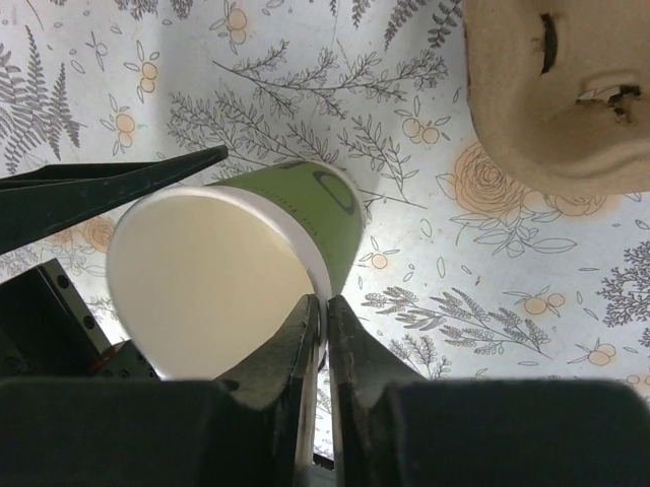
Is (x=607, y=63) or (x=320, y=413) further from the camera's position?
(x=320, y=413)

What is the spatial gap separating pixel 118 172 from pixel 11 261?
234 mm

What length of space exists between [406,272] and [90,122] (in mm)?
213

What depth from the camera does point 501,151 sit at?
0.513 feet

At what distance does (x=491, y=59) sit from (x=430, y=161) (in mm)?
84

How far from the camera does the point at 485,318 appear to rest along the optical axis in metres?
0.25

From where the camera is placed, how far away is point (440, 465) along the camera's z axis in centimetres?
2.9

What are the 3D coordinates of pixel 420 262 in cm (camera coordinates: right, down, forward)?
(5.4, 1.1, 24.9)

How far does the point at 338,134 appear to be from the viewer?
0.23 meters

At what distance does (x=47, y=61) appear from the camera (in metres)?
0.26

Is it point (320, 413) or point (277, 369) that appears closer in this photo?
point (277, 369)

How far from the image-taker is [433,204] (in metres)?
0.24

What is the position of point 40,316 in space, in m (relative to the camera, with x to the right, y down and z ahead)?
(-0.114, 0.029, 0.175)

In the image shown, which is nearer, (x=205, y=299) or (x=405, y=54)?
(x=205, y=299)

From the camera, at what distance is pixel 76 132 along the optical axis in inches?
10.86

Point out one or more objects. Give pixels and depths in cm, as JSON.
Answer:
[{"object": "brown pulp cup carrier", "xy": [602, 91], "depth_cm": 17.5}]

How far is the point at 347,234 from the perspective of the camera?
0.621 ft

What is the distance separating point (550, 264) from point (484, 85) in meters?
0.12
